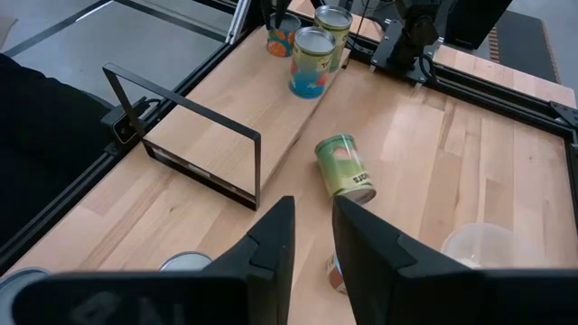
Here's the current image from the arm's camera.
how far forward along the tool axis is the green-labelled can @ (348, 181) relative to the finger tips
~0.280 m

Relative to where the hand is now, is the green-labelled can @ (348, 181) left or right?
right

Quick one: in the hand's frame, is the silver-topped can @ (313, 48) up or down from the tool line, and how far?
up 0.062 m

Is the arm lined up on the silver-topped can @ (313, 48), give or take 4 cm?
no

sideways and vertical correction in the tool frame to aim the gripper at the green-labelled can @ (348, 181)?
right 0.074 m / down 0.115 m

